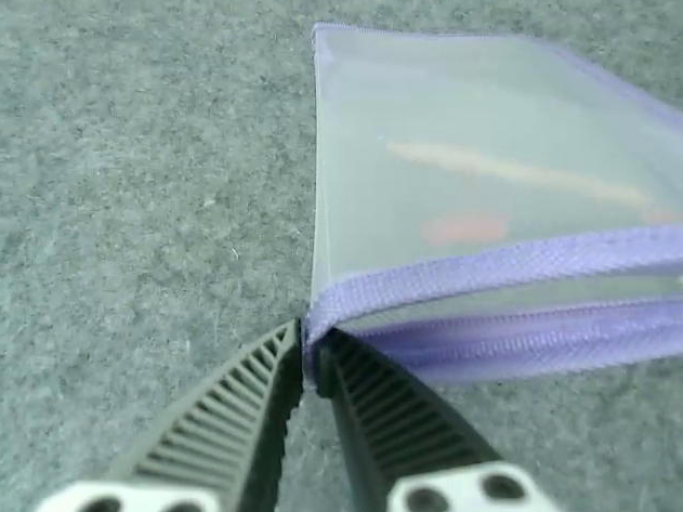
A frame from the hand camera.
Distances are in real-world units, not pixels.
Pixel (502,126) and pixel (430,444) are 180mm apart.
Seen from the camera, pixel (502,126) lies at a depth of 230mm.
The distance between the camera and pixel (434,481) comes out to 74mm.
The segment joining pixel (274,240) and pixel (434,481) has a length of 140mm.
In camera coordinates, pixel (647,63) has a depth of 258mm.
